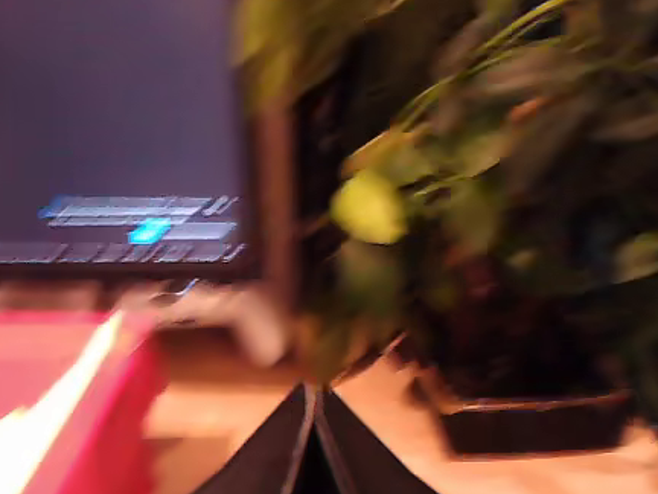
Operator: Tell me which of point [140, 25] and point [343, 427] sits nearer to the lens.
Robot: point [343, 427]
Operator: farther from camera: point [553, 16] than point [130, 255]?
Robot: no
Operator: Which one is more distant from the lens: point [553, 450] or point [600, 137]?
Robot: point [553, 450]
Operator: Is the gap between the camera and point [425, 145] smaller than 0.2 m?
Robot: no
